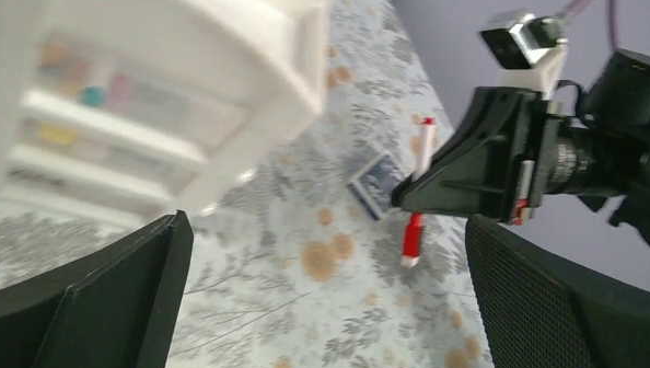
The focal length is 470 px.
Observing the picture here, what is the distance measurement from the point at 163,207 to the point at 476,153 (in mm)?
243

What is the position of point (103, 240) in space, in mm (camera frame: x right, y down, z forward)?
(-184, 47, 396)

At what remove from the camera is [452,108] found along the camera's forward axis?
83.7cm

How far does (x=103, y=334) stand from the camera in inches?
3.69

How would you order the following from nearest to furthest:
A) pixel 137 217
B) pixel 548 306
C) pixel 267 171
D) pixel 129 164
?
pixel 548 306
pixel 129 164
pixel 137 217
pixel 267 171

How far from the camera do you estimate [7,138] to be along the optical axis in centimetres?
28.9

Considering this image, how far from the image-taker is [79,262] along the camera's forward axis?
10.3 centimetres

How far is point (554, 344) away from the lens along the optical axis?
90 millimetres

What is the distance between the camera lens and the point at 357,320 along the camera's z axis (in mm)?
513

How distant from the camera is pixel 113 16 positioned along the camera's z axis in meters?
0.21

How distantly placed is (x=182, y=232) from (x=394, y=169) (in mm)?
503

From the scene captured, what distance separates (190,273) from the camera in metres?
0.43

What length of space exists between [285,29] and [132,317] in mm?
244

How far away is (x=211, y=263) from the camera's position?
44.2 cm

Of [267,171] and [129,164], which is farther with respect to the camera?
[267,171]

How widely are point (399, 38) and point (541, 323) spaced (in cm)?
77.1

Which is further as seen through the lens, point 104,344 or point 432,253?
point 432,253

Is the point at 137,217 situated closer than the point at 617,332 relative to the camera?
No

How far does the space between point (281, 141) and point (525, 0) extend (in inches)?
24.59

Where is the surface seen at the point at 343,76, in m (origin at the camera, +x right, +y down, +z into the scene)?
(0.026, -0.156, 0.674)

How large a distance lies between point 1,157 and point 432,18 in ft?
2.44

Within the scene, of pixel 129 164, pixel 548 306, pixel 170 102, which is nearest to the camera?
pixel 548 306

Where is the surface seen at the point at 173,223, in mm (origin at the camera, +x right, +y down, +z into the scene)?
(-43, 11, 134)
